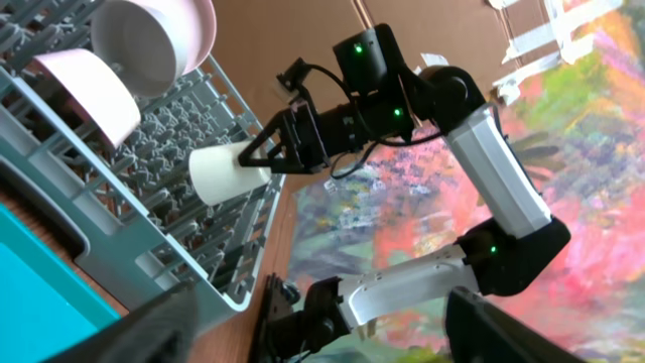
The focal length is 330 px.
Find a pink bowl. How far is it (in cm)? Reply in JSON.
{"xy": [102, 100], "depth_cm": 33.9}
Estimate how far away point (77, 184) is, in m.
0.32
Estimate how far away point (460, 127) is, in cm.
38.0
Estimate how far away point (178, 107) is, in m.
0.63
